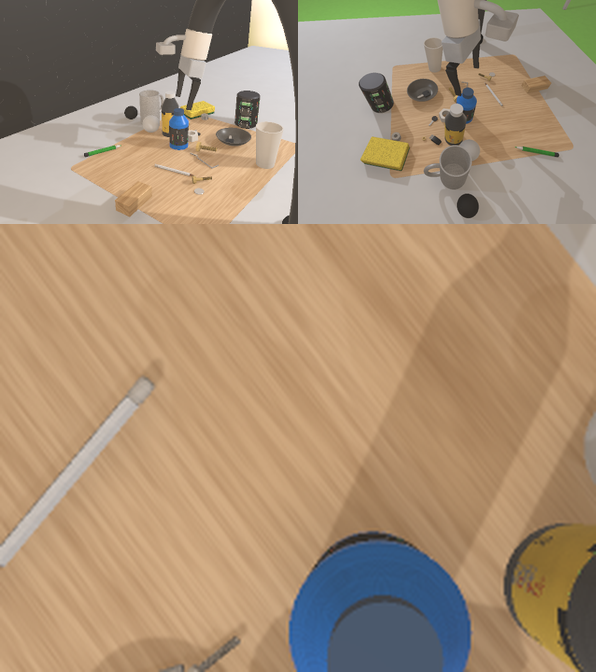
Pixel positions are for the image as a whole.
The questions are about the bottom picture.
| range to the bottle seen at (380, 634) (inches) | 6.5 |
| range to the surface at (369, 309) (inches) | 11.5 |
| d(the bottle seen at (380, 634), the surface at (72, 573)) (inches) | 6.9 |
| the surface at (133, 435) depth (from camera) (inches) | 11.7 |
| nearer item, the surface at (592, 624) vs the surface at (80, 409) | surface at (592, 624) |
